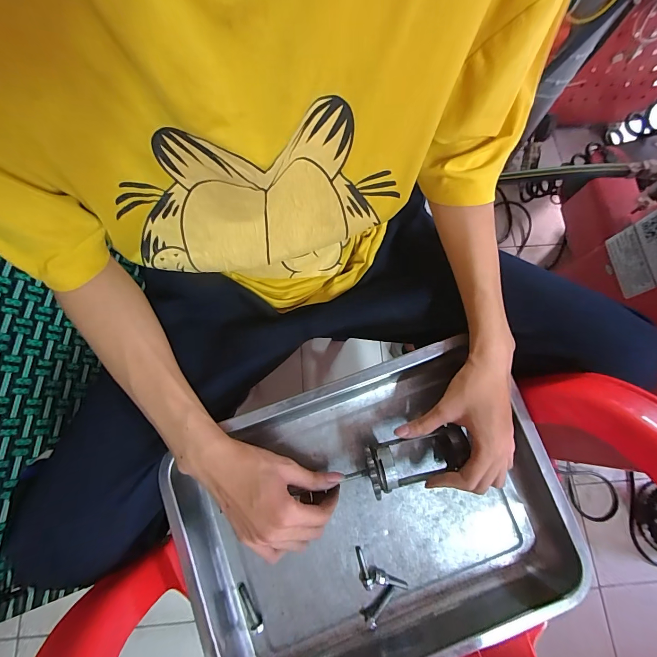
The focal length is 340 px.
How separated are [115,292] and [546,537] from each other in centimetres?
53.2

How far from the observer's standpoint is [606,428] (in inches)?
11.74

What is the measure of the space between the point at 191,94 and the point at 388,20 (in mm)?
130

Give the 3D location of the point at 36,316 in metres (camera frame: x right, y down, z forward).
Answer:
(-0.447, -0.018, 0.515)

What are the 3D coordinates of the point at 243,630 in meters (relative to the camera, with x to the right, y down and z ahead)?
(-0.090, 0.321, 0.357)

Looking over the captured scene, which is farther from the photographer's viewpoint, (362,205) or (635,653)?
(635,653)

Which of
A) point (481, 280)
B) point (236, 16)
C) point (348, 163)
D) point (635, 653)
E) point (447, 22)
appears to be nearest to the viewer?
point (236, 16)

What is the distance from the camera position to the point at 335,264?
447 millimetres

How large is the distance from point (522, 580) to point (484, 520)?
0.215 feet

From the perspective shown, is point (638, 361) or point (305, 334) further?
point (305, 334)

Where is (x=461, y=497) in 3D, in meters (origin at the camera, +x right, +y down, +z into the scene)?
(0.155, 0.196, 0.391)

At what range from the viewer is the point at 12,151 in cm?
21.6

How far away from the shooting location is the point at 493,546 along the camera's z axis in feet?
1.26

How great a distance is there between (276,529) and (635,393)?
1.087ft

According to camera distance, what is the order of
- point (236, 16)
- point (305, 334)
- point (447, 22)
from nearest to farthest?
point (236, 16) → point (447, 22) → point (305, 334)

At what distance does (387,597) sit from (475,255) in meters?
0.38

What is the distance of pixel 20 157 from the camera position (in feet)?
0.72

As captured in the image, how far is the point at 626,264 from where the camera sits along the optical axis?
0.51m

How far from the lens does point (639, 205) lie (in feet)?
1.72

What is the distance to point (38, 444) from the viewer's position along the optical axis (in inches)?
20.04

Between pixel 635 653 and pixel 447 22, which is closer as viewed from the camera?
pixel 447 22

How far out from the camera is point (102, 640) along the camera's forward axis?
0.27 meters

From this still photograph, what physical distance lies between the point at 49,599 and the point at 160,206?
1.997ft
